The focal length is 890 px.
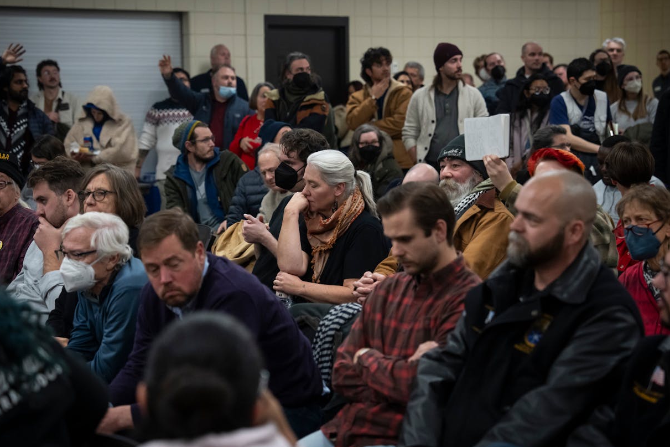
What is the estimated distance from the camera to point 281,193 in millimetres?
5129

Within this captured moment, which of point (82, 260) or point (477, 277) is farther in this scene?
point (82, 260)

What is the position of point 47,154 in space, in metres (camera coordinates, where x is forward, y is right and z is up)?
(6.03, -1.97, 0.47)

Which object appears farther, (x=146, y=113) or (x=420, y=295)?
(x=146, y=113)

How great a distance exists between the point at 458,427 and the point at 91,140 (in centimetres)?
567

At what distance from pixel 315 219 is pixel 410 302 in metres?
1.40

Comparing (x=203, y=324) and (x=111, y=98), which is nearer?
(x=203, y=324)

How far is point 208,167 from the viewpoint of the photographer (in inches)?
244

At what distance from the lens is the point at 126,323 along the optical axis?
328cm

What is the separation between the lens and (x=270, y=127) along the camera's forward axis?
20.6ft

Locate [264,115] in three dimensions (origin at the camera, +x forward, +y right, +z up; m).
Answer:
(7.19, -0.58, 0.88)

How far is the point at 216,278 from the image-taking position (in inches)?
112

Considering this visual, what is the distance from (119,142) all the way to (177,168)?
54.8 inches

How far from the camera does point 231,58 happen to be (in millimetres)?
9358

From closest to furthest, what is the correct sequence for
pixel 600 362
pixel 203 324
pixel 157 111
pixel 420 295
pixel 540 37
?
pixel 203 324 → pixel 600 362 → pixel 420 295 → pixel 157 111 → pixel 540 37

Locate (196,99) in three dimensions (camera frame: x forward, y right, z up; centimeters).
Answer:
(801, -125, 112)

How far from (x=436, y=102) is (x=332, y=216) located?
3117mm

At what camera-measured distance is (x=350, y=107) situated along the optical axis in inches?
293

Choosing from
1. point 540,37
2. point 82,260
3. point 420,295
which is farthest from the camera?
point 540,37

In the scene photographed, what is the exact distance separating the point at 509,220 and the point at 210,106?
16.2ft

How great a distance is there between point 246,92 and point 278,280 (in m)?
5.09

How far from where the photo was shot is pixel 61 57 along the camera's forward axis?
29.0 feet

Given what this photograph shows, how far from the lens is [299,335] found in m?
3.00
